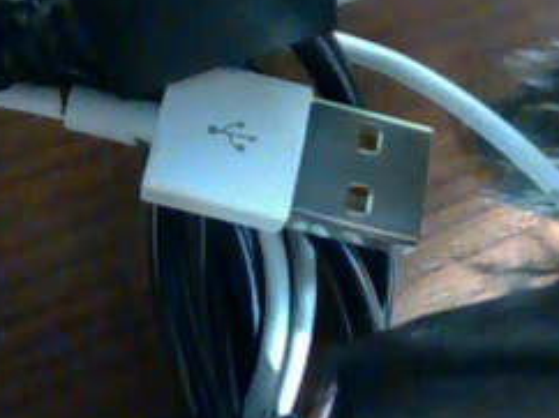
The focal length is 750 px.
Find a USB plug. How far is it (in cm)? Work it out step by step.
Location: (276, 160)
Edges: (154, 127), (424, 190)
Apparent span = √((424 - 154)² + (190 - 127)²) = 277 px
Real span ≈ 2.8 cm
Distance = focal length · real span / apparent span = 750 · 2.8 / 277 = 7.6 cm
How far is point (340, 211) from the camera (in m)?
0.076
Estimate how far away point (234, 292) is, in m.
0.091
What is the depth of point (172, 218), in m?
0.091
